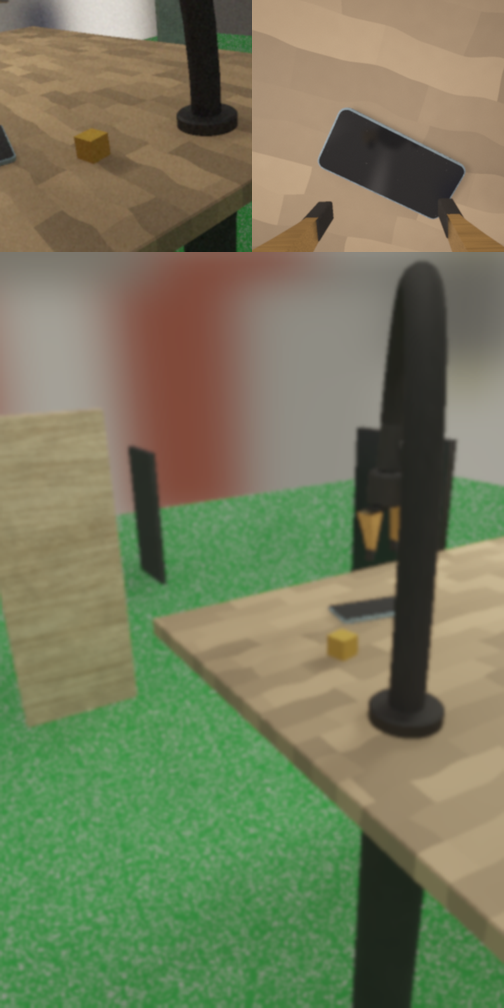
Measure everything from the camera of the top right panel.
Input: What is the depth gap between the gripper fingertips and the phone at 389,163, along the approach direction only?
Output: roughly 0.091 m
